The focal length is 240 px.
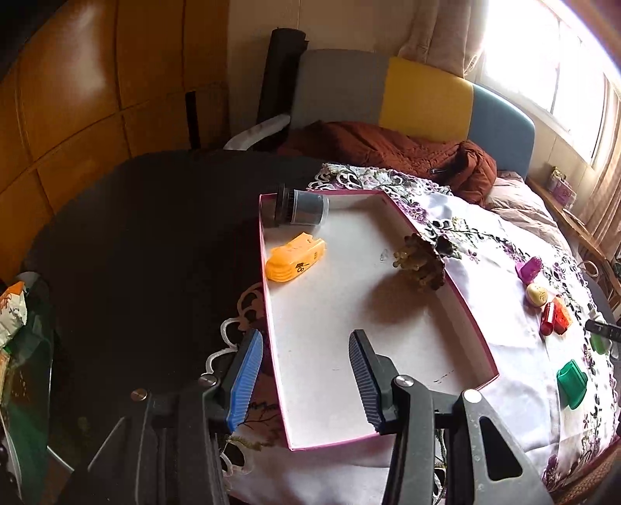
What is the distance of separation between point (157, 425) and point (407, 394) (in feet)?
0.27

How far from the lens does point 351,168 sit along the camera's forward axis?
1.363ft

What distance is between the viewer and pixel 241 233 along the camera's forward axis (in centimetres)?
30.4

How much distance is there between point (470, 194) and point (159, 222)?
79.2 centimetres

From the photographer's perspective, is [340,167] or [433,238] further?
[340,167]

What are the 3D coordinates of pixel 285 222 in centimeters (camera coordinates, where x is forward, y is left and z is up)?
(29.3, 2.4, 6.1)

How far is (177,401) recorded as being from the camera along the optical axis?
0.06 metres

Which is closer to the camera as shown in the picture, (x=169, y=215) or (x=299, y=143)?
(x=169, y=215)

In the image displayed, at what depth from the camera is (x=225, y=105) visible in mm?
1099

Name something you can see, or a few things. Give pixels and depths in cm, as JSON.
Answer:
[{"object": "pink-edged box lid", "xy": [449, 286], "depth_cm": 22.0}, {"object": "dark cylinder", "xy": [301, 207], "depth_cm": 28.2}]

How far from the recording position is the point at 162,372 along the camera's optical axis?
0.17m

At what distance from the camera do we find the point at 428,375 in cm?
18.0

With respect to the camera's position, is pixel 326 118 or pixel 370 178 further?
pixel 326 118

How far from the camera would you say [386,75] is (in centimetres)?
68.0

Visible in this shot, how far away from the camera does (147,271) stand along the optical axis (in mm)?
251

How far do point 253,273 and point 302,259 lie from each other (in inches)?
2.29

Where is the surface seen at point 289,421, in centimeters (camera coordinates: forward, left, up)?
(15.5, 1.2, -11.4)

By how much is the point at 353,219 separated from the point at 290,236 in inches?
3.83
